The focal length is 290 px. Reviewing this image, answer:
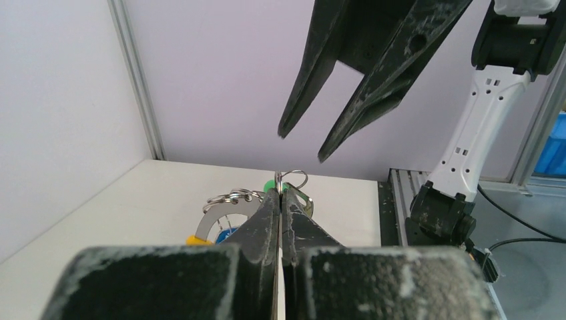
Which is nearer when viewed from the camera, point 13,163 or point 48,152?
point 13,163

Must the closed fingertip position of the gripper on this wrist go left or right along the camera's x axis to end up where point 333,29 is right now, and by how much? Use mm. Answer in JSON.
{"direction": "right", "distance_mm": 28}

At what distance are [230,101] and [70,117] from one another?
37.9 centimetres

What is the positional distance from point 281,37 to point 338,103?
216mm

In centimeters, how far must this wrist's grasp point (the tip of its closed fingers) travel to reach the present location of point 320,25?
9.4

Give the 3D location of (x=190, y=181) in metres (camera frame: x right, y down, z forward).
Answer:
(-0.256, 0.052, 0.778)

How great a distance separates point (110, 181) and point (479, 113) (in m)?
0.847

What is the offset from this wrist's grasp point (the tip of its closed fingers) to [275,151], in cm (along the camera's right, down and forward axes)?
(-2.8, -4.9, 70.1)

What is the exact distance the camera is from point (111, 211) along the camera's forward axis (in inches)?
26.54

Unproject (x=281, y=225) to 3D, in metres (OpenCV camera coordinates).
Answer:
(-0.001, 0.022, 0.101)

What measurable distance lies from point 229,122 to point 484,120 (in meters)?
0.625

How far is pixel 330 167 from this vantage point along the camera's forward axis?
0.835 m

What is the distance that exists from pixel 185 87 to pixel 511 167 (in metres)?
0.880

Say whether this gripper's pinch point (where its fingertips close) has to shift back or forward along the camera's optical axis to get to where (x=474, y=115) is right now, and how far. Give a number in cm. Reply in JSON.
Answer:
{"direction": "forward", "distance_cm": 25.9}

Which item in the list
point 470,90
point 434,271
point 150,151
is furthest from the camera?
point 150,151

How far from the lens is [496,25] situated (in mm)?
383

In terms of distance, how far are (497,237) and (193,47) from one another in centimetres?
82.3

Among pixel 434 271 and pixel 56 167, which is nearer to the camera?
pixel 434 271

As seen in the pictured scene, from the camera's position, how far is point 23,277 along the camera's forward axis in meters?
0.513

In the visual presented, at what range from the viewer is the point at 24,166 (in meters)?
0.569

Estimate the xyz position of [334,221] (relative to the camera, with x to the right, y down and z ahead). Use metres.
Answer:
(0.106, 0.127, 0.617)

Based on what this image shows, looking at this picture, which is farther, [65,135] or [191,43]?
[191,43]

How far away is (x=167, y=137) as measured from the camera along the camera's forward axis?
91.4 centimetres

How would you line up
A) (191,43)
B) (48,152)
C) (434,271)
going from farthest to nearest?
(191,43)
(48,152)
(434,271)

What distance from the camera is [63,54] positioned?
62.3 centimetres

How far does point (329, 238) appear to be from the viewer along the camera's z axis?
3.34 inches

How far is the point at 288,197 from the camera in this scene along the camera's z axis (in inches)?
5.05
